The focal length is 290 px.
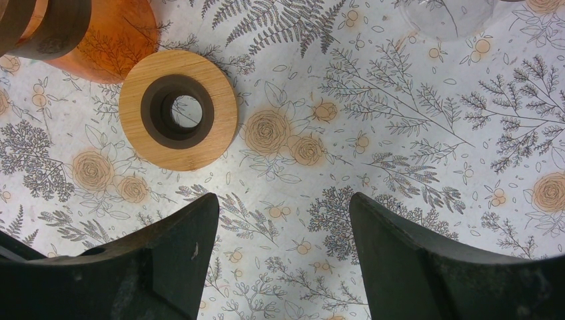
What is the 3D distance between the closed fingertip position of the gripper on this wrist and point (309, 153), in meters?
0.125

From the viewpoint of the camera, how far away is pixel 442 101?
25.9 cm

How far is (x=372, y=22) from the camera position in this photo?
247 millimetres

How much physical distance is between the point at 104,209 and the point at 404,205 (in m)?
0.294

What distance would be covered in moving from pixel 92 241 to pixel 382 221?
0.994 feet

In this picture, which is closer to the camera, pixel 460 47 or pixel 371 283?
pixel 371 283

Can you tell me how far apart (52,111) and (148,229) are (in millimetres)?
249

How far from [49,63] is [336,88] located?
21.4 cm

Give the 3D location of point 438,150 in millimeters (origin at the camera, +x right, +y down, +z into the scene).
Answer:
(143, -12, 268)

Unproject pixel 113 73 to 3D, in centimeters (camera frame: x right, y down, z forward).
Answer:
(-14.2, -7.4, 23.7)

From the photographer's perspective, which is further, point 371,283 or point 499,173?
point 499,173

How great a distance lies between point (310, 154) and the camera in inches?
10.62

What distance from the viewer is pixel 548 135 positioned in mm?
264

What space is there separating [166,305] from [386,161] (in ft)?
0.755

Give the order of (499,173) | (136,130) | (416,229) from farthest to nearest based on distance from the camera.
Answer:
(499,173)
(136,130)
(416,229)

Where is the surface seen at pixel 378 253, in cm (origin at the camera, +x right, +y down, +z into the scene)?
(3.4, 3.2, 10.4)

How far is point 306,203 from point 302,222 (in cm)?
2.0

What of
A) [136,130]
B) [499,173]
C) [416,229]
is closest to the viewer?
[416,229]

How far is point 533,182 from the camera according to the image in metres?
0.273

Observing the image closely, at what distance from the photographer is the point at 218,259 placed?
292 mm

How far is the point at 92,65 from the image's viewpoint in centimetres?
20.9

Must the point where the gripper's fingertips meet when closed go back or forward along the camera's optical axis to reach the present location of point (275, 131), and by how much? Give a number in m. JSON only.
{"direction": "forward", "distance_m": 0.117}

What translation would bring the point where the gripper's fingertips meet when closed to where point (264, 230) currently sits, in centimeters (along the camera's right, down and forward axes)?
(-1.9, 4.8, 13.6)

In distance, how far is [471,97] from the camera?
0.258 meters

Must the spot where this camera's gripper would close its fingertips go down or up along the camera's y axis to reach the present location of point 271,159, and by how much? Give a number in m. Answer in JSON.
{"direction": "up", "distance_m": 0.022}

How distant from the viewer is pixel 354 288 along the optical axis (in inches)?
11.68

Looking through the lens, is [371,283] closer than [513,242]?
Yes
